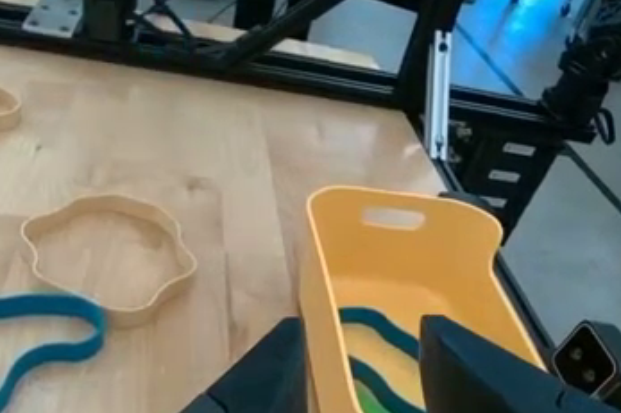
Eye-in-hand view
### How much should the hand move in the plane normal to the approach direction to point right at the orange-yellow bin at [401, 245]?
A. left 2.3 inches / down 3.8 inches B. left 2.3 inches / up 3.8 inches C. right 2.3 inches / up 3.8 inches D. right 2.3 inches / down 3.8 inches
D

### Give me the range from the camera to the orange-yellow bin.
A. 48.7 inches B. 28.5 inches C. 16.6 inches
C

